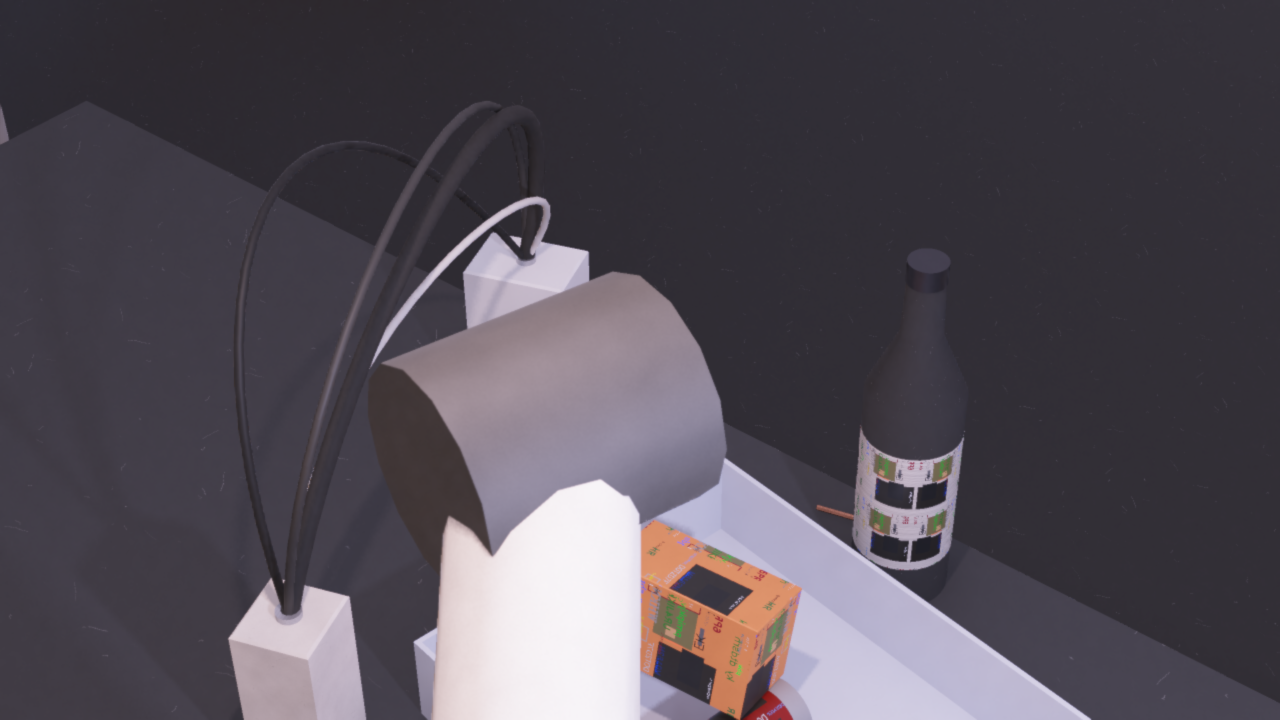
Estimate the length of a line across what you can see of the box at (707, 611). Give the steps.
True size: about 10.0 cm
Opposite edges: (673, 686), (733, 556)
Size in pixels = sqrt((733 - 673)^2 + (686 - 556)^2) = 143 px
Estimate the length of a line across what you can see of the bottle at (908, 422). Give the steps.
True size: about 7.4 cm
Opposite edges: (861, 417), (963, 429)
Size in pixels = sqrt((963 - 861)^2 + (429 - 417)^2) = 103 px
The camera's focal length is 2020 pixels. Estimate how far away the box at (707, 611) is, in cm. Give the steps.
Distance = focal length * true size / size in pixels = 2020 * 10.0 / 143 = 141.3 cm
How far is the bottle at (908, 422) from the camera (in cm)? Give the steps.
Distance = focal length * true size / size in pixels = 2020 * 7.4 / 103 = 145.1 cm
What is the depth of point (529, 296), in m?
1.660
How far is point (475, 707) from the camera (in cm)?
69.1
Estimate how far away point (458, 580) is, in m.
0.717
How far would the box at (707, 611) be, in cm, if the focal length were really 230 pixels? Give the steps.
Distance = focal length * true size / size in pixels = 230 * 10.0 / 143 = 16.1 cm
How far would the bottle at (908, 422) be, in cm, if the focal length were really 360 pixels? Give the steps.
Distance = focal length * true size / size in pixels = 360 * 7.4 / 103 = 25.9 cm
